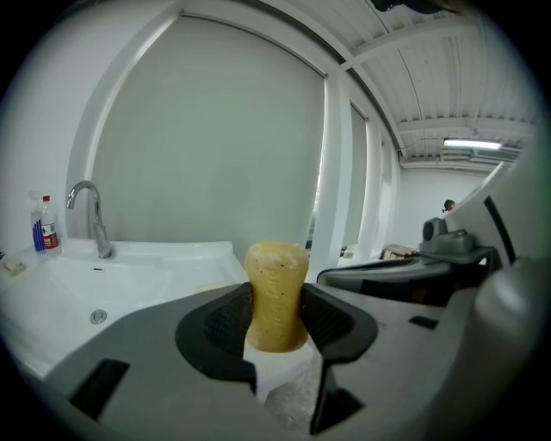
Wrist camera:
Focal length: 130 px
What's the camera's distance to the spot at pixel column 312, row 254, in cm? About 118.7 centimetres from the camera.
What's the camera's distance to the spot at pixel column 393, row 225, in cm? About 255.6 centimetres from the camera.
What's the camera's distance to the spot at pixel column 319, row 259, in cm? About 111.7 centimetres from the camera.
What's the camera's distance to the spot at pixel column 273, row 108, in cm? About 76.8 centimetres from the camera.
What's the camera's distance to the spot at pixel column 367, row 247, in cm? About 165.7 centimetres from the camera.
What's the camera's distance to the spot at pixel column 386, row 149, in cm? About 203.2 centimetres from the camera.
